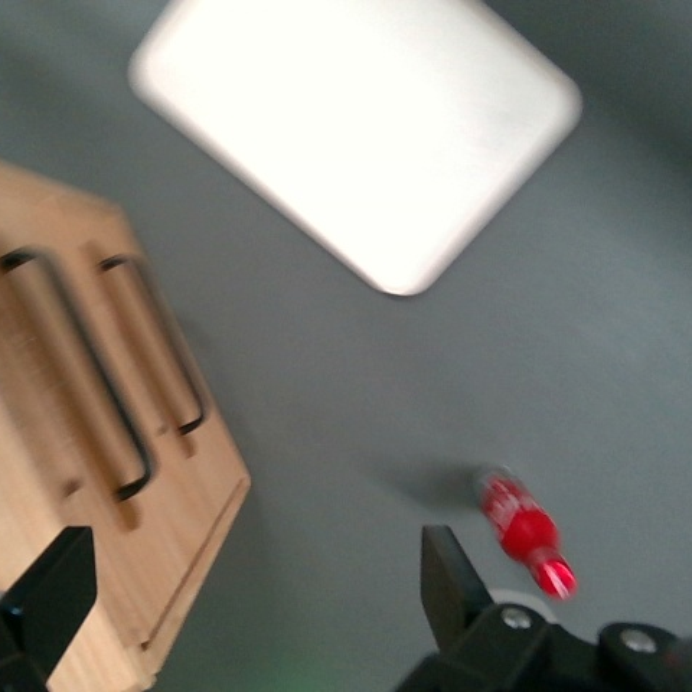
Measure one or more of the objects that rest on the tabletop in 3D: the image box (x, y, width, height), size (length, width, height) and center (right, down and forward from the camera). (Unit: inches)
red bottle: [476, 467, 101, 133]; [2.0, 1.9, 6.5]; [6.4, 6.5, 21.4] in

